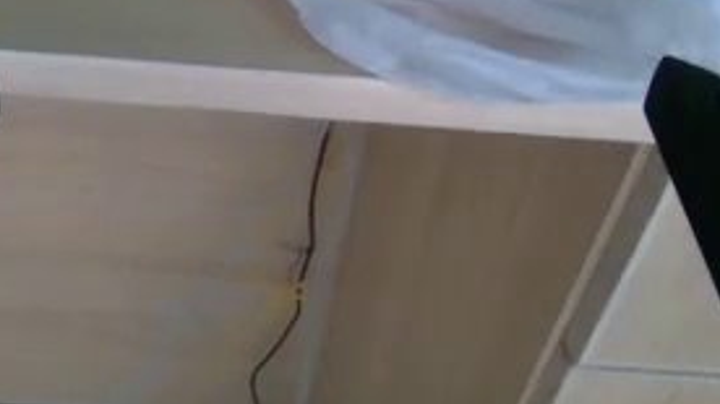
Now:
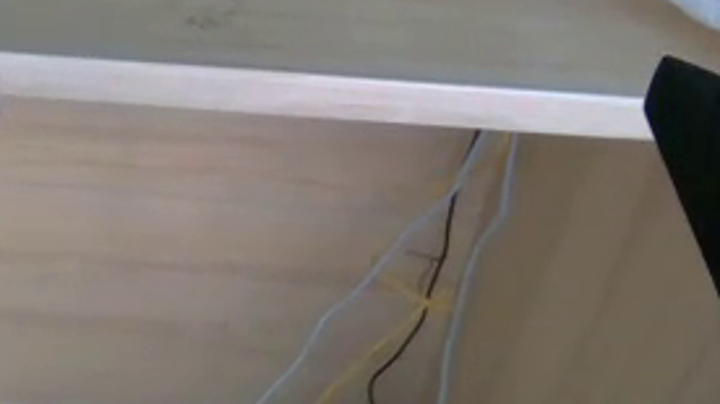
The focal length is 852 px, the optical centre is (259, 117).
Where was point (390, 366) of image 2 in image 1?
[268, 359]
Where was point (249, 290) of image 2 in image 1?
[117, 280]
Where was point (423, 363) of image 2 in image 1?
[301, 357]
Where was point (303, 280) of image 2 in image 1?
[170, 270]
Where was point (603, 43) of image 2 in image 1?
[177, 8]
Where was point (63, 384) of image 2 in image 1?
out of view
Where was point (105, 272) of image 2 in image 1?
out of view
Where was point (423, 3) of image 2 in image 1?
out of view
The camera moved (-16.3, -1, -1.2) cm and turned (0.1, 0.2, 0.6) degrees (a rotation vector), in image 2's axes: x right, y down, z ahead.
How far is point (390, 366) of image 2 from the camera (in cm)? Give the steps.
Match in image 1: (268, 359)
Lens distortion: small
Corrected for the turn = (268, 359) rotated by (-0.1, -0.2, -0.6) degrees = (268, 361)
Parallax in x = 268 - 390 = -122 px
Pixels from centre = 268 - 259 = 9 px
Depth = (focal length × move right - pixels from centre × move ahead) / parallax = (852 × (-16.3) - 9 × (-1.2)) / (-122) = (-13887.6 - (-10.8)) / (-122) = -13876.8 / (-122) = 113.7 cm
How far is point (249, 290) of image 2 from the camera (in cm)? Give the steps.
Match in image 1: (117, 280)
Lens distortion: small
Corrected for the turn = (117, 280) rotated by (-0.1, -0.2, -0.6) degrees = (116, 283)
Parallax in x = 116 - 249 = -133 px
Pixels from centre = 116 - 259 = -143 px
Depth = (focal length × move right - pixels from centre × move ahead) / parallax = (852 × (-16.3) - (-143) × (-1.2)) / (-133) = (-13887.6 - 171.6) / (-133) = -14059.2 / (-133) = 105.7 cm
